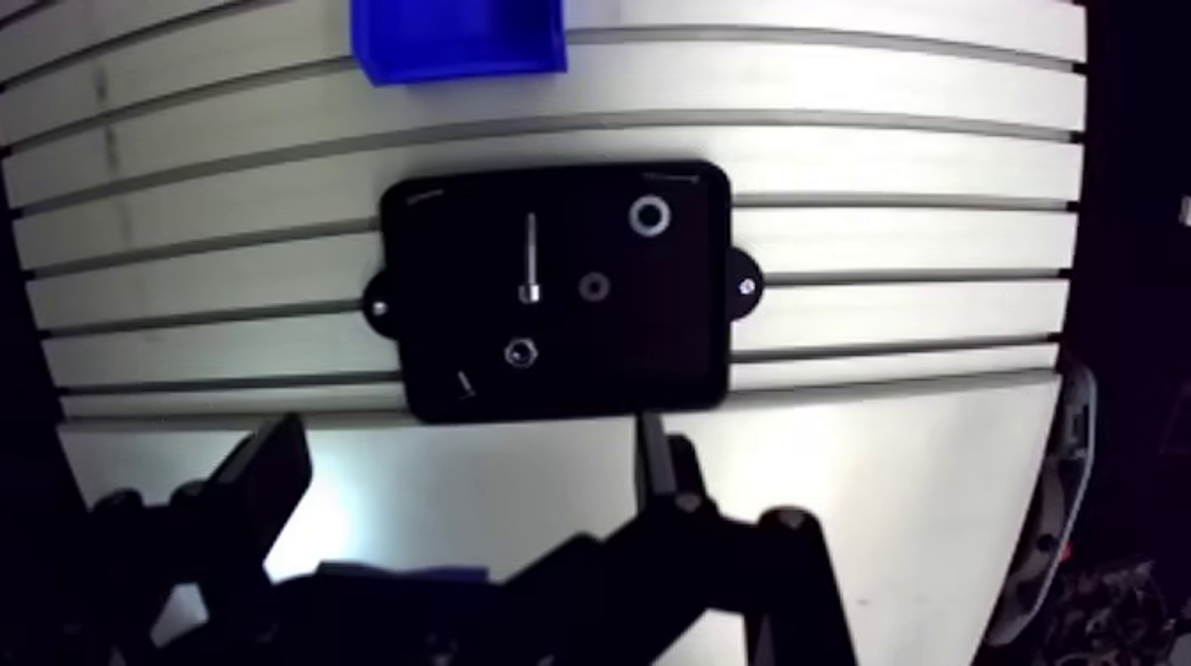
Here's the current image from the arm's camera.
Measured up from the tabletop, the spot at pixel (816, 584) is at 311 millimetres.
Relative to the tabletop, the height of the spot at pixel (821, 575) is 309 millimetres.
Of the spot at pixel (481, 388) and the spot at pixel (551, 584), the spot at pixel (481, 388) is lower.
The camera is 393 millimetres above the tabletop.
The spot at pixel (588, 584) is 312 millimetres above the tabletop.
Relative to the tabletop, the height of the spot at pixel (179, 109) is 0 millimetres.
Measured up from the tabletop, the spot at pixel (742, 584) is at 296 millimetres.
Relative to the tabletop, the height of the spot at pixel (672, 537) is 297 millimetres.
